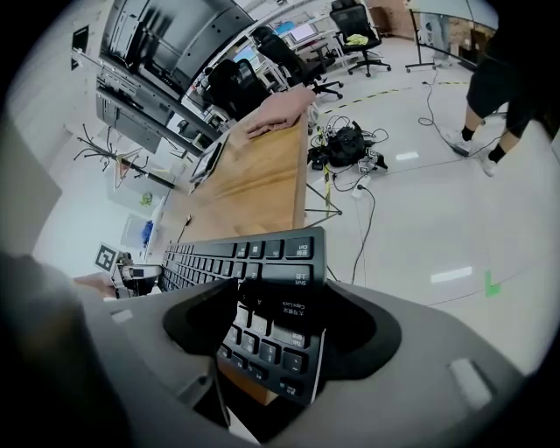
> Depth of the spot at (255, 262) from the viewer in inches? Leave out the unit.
4.3
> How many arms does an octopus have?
An octopus has eight arms.
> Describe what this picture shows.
A gripper holds a black keyboard near a wooden table in a bright room with office chairs, cables on a pale floor, and a person's legs off to the right.
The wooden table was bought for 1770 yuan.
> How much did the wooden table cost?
The wooden table cost 1770 yuan.
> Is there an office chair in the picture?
Yes, there is.
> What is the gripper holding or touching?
The gripper is holding a black keyboard.
